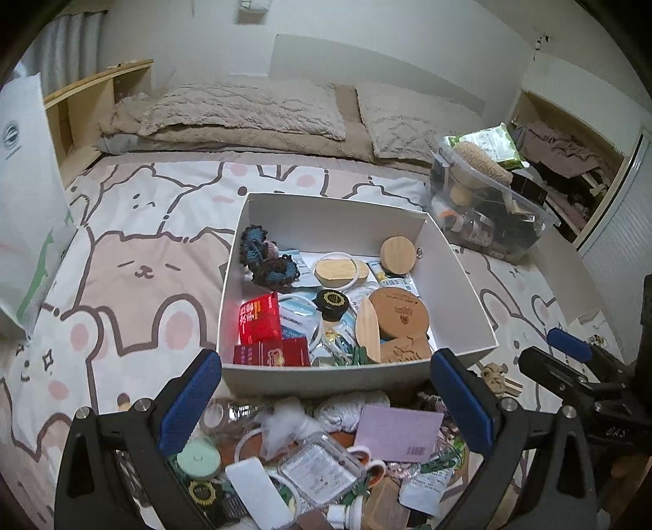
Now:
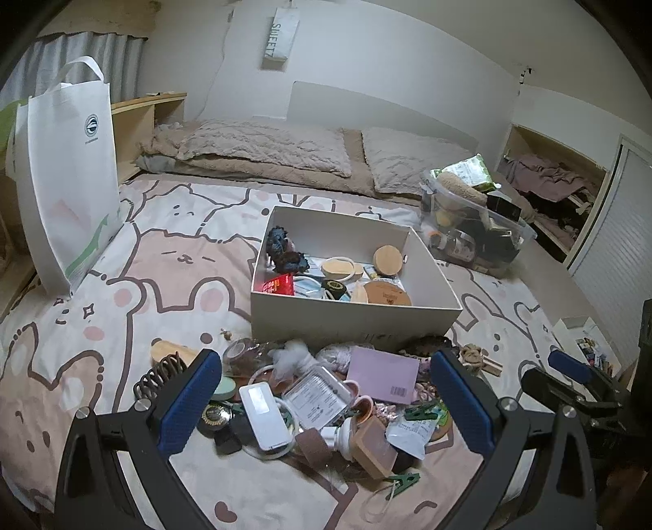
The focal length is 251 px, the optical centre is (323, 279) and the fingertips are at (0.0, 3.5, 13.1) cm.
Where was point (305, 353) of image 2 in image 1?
[302, 419]
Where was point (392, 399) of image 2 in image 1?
[408, 459]
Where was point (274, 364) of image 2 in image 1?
[263, 429]
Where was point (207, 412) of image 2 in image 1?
[195, 489]
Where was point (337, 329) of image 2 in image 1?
[341, 386]
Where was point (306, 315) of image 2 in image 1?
[298, 380]
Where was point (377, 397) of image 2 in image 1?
[391, 459]
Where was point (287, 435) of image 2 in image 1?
[287, 513]
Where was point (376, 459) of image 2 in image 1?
out of view
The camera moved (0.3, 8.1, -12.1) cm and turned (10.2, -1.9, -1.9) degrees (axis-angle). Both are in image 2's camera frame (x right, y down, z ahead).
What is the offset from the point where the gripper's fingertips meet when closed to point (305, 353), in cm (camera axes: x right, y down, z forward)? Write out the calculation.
Match in image 1: (302, 419)
Lens distortion: too large to triangulate
Depth by eye ≈ 31.6 cm
Right of the camera ≈ -2.3 cm
Down from the camera ≈ 9.7 cm
Offset = (right, down, depth) − fingertips = (-2.3, 9.7, 31.6) − (0.0, 3.5, 13.1) = (-2.3, 6.2, 18.5) cm
If I closed now, would that point be between the fingertips? no
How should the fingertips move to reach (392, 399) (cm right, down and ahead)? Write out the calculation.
Match in image 1: (408, 459)
Lens distortion: too large to triangulate
Depth by eye ≈ 29.3 cm
Right of the camera ≈ 9.0 cm
Down from the camera ≈ 15.7 cm
Offset = (right, down, depth) − fingertips = (9.0, 15.7, 29.3) − (0.0, 3.5, 13.1) = (9.0, 12.2, 16.2) cm
If I closed now, would that point be between the fingertips? no
